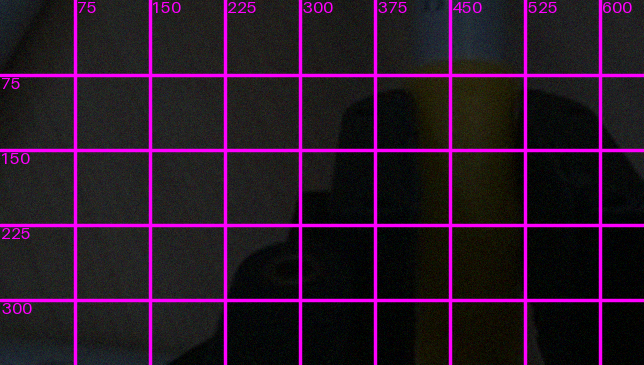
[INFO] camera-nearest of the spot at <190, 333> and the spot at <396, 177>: spot at <396, 177>
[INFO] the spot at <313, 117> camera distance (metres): 0.148
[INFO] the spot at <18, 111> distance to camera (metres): 0.152
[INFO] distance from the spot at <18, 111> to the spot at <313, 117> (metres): 0.059
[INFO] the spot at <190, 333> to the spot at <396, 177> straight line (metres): 0.076
